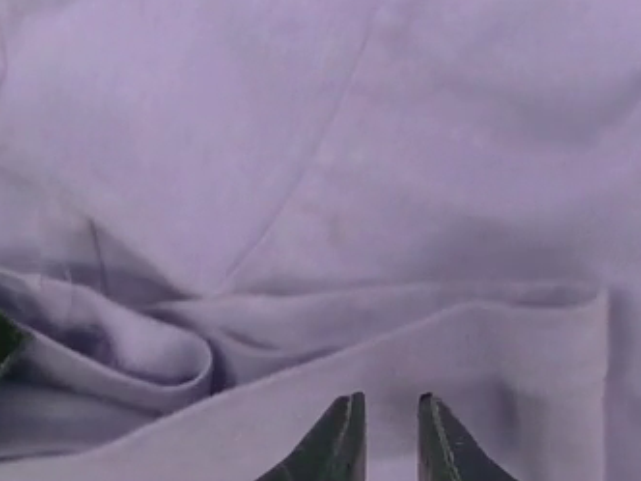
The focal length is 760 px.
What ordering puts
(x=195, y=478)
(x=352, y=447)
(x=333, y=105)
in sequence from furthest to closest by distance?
(x=195, y=478), (x=333, y=105), (x=352, y=447)

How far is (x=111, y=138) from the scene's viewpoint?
0.209m

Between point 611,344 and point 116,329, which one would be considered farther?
point 116,329

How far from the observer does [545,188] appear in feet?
0.515

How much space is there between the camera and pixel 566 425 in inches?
6.20

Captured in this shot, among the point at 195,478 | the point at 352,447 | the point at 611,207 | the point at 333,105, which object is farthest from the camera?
the point at 195,478

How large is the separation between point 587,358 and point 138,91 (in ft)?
0.429

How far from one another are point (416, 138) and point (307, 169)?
0.028 metres

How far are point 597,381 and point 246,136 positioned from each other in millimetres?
102

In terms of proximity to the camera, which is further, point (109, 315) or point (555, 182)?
point (109, 315)

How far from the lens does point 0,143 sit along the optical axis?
0.223 m

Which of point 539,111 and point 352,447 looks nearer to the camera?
point 352,447

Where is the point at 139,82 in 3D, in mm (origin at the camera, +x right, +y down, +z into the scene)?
(-46, -40, 205)

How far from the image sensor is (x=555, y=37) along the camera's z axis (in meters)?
0.152

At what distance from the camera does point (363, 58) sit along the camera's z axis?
0.574ft

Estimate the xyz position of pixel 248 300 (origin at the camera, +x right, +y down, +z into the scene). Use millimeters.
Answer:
(-18, 15, 193)

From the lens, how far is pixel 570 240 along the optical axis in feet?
0.510

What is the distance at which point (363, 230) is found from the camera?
7.01 inches

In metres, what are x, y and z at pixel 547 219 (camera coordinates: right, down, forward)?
(0.047, -0.004, 0.157)

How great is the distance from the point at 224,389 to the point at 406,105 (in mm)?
85

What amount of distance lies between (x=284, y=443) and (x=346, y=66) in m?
0.093

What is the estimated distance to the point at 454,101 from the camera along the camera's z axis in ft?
0.545

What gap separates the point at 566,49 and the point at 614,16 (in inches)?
0.42
